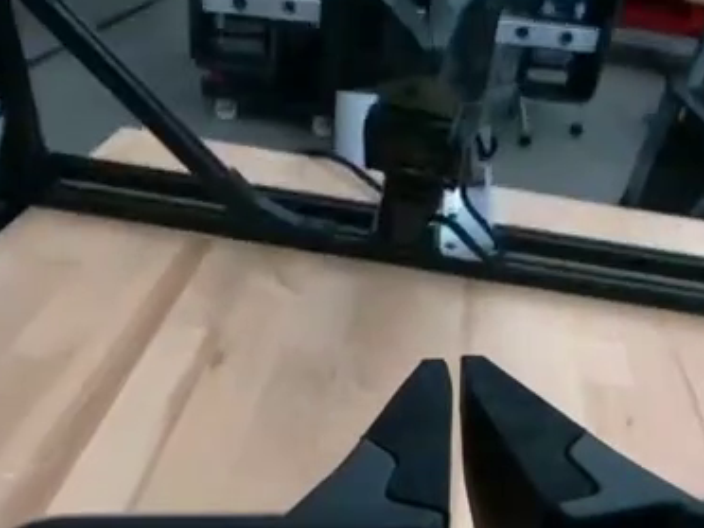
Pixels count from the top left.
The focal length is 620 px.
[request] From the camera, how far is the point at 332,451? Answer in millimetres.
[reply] Depth: 398 mm.
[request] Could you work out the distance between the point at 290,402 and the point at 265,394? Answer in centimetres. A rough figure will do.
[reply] 2 cm
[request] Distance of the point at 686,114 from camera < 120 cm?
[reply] no
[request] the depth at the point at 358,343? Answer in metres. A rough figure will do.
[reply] It's about 0.49 m away.
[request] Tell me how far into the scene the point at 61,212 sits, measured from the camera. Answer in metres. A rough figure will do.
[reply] Roughly 0.60 m from the viewpoint.
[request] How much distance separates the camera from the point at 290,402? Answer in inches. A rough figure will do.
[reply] Somewhere near 17 in.
